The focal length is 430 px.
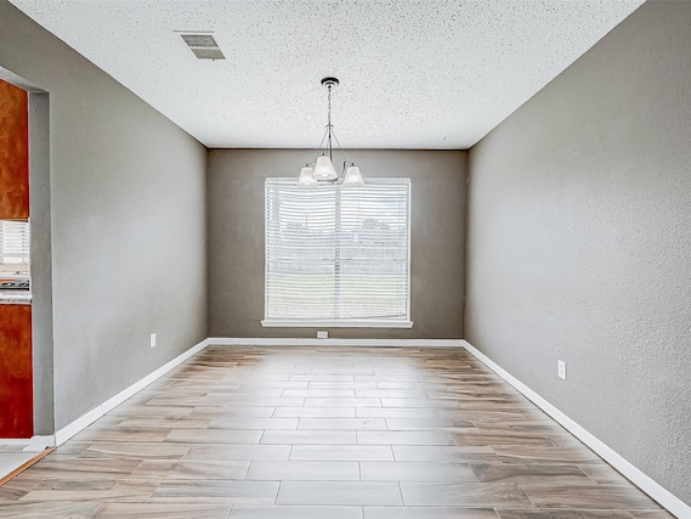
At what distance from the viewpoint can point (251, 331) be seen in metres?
5.61

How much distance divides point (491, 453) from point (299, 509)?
4.14 ft

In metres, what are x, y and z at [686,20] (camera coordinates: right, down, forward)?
(1.58, -1.11, 2.00)

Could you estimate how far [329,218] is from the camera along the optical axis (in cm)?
567

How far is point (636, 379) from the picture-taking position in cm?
235

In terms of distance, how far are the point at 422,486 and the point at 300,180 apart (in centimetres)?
238

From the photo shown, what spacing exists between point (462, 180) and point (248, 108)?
298cm

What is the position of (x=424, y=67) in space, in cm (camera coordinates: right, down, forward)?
(57, -138, 308)

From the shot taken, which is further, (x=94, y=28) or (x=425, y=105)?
(x=425, y=105)

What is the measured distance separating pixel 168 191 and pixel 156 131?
23.6 inches

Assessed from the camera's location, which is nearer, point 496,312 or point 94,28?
point 94,28

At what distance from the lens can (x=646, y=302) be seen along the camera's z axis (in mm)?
2271

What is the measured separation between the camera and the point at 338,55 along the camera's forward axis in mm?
2886

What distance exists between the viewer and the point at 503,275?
4312 mm

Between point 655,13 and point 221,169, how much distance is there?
465cm

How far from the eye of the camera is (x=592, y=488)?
7.43 feet

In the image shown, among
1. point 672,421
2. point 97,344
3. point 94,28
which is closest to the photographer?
point 672,421

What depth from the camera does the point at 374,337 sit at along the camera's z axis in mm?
5657

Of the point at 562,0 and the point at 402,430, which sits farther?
the point at 402,430

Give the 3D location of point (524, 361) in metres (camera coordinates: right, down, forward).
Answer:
(1.57, 0.90, 3.78)

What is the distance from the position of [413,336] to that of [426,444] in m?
2.93

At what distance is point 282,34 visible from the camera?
8.61 feet

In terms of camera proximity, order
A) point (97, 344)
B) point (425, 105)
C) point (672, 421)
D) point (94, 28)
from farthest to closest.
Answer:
1. point (425, 105)
2. point (97, 344)
3. point (94, 28)
4. point (672, 421)
